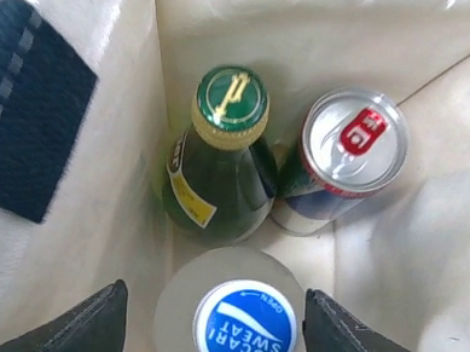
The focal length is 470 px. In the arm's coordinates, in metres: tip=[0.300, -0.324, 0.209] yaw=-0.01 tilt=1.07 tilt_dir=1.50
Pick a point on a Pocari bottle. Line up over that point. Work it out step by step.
Pocari bottle: at (228, 313)
Where the gripper would land: (215, 297)
Error right in the image ~ 0.003 m
Error up in the image ~ -0.005 m
Image right, in the arm's axes = (cos(yaw), sin(yaw)) = (cos(-0.01), sin(-0.01)) = (1.000, -0.010)
Image up, in the arm's axes = (-sin(yaw), cos(yaw)) = (0.010, 1.000)
Move = error right * image right + error up * image up = 0.003 * (1.000, -0.010) + (-0.005) * (0.010, 1.000) = (0.003, -0.005) m
New position = tip + move = (0.300, -0.324) + (0.003, -0.005) = (0.303, -0.329) m
Length of the move = sqrt(0.003**2 + (-0.005)**2) = 0.006 m
Lined up to begin with (within 0.02 m)? 0.006 < 0.02, so yes
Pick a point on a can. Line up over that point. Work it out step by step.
Can: at (349, 153)
Where the gripper would land: (215, 297)
Error right in the image ~ 0.065 m
Error up in the image ~ 0.073 m
Image right, in the arm's axes = (cos(yaw), sin(yaw)) = (cos(-0.01), sin(-0.01)) = (1.000, -0.010)
Image up, in the arm's axes = (-sin(yaw), cos(yaw)) = (0.010, 1.000)
Move = error right * image right + error up * image up = 0.065 * (1.000, -0.010) + 0.073 * (0.010, 1.000) = (0.066, 0.072) m
New position = tip + move = (0.300, -0.324) + (0.066, 0.072) = (0.366, -0.252) m
Length of the move = sqrt(0.066**2 + 0.072**2) = 0.098 m
Lined up to begin with (within 0.02 m)? 0.098 >= 0.02, so no
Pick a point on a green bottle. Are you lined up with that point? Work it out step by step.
Green bottle: at (220, 165)
Where the gripper would land: (215, 297)
Error right in the image ~ 0.003 m
Error up in the image ~ 0.060 m
Image right, in the arm's axes = (cos(yaw), sin(yaw)) = (cos(-0.01), sin(-0.01)) = (1.000, -0.010)
Image up, in the arm's axes = (-sin(yaw), cos(yaw)) = (0.010, 1.000)
Move = error right * image right + error up * image up = 0.003 * (1.000, -0.010) + 0.060 * (0.010, 1.000) = (0.004, 0.060) m
New position = tip + move = (0.300, -0.324) + (0.004, 0.060) = (0.304, -0.264) m
Length of the move = sqrt(0.004**2 + 0.060**2) = 0.060 m
Lined up (within 0.02 m)? 0.060 >= 0.02, so no
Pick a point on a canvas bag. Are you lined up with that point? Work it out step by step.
Canvas bag: at (398, 23)
Where the gripper would land: (215, 297)
Error right in the image ~ 0.066 m
Error up in the image ~ 0.103 m
Image right, in the arm's axes = (cos(yaw), sin(yaw)) = (cos(-0.01), sin(-0.01)) = (1.000, -0.010)
Image up, in the arm's axes = (-sin(yaw), cos(yaw)) = (0.010, 1.000)
Move = error right * image right + error up * image up = 0.066 * (1.000, -0.010) + 0.103 * (0.010, 1.000) = (0.067, 0.102) m
New position = tip + move = (0.300, -0.324) + (0.067, 0.102) = (0.367, -0.222) m
Length of the move = sqrt(0.067**2 + 0.102**2) = 0.122 m
Lined up (within 0.02 m)? 0.122 >= 0.02, so no
